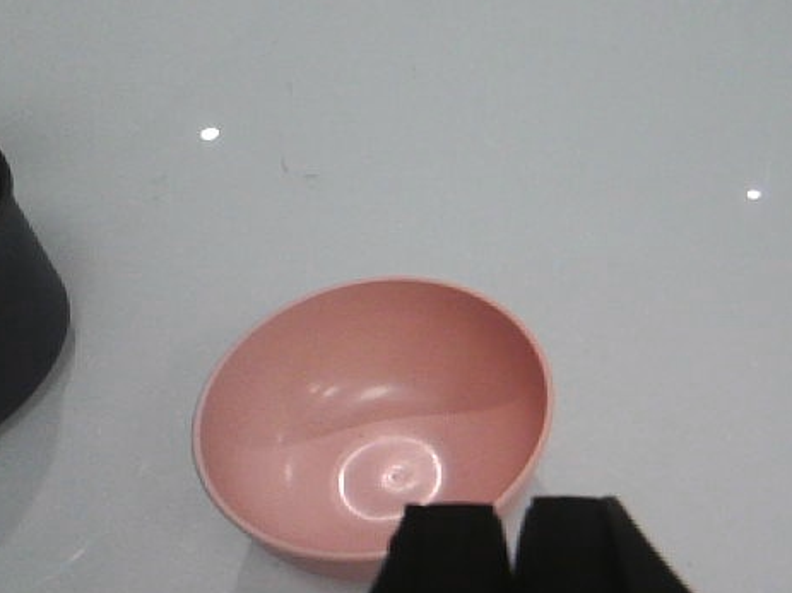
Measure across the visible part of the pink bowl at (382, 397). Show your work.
True size ~ 13.1 cm
Edge pixels: (204, 483), (538, 349)
Size in the image = sqrt((538 - 204)**2 + (483 - 349)**2) = 360 px
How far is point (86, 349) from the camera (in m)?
0.426
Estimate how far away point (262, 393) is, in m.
0.346
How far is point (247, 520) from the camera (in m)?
0.300
